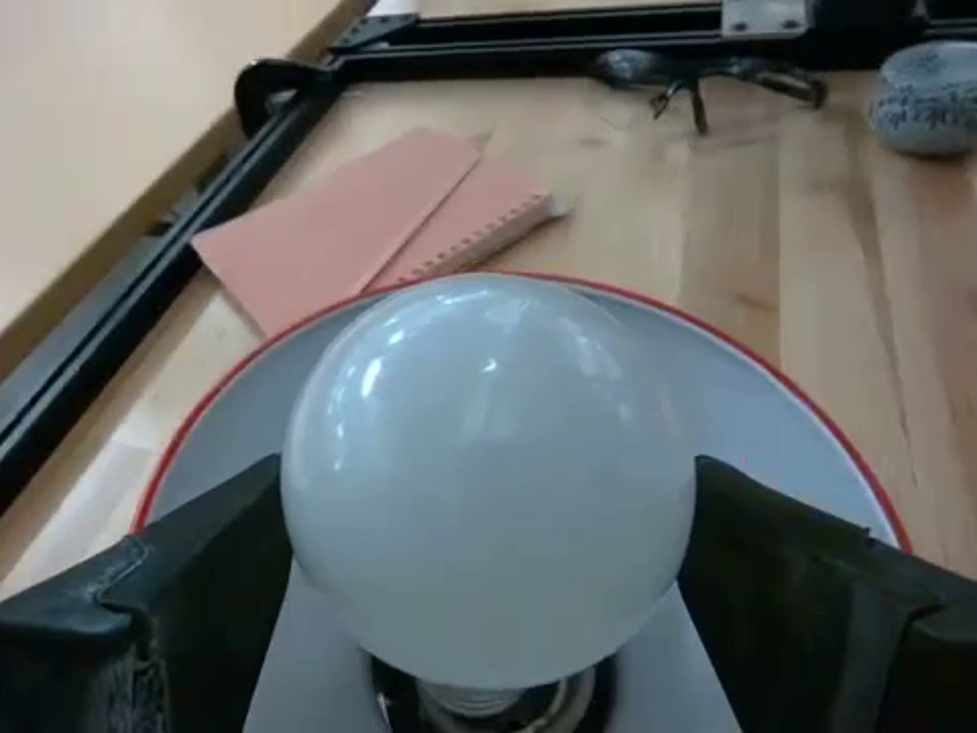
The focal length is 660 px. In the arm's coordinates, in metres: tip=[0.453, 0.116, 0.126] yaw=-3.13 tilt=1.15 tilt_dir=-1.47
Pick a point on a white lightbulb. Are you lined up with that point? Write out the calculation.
White lightbulb: pixel (487, 479)
Going straight down, the gripper lands at: (487, 487)
Error right in the image ≈ 0.003 m
Error up in the image ≈ -0.015 m
Image right, in the arm's axes = (cos(yaw), sin(yaw)) = (cos(-3.13), sin(-3.13)) = (-1.000, -0.012)
Image up, in the arm's axes = (-sin(yaw), cos(yaw)) = (0.012, -1.000)
Move = error right × image right + error up × image up = 0.003 × (-1.000, -0.012) + (-0.015) × (0.012, -1.000) = (-0.003, 0.015) m
Target = tip + move = (0.453, 0.116) + (-0.003, 0.015) = (0.450, 0.131) m
Length of the move = √((-0.003)² + 0.015²) = 0.015 m
Lined up (within 0.02 m)? 0.015 < 0.02, so yes
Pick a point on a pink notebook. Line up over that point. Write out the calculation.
Pink notebook: pixel (377, 216)
Going straight down, the gripper lands at: (487, 487)
Error right in the image ≈ -0.060 m
Error up in the image ≈ 0.271 m
Image right, in the arm's axes = (cos(yaw), sin(yaw)) = (cos(-3.13), sin(-3.13)) = (-1.000, -0.012)
Image up, in the arm's axes = (-sin(yaw), cos(yaw)) = (0.012, -1.000)
Move = error right × image right + error up × image up = -0.060 × (-1.000, -0.012) + 0.271 × (0.012, -1.000) = (0.063, -0.270) m
Target = tip + move = (0.453, 0.116) + (0.063, -0.270) = (0.516, -0.154) m
Length of the move = √(0.063² + (-0.270)²) = 0.277 m
Lined up to begin with (within 0.02 m)? 0.277 ≥ 0.02, so no
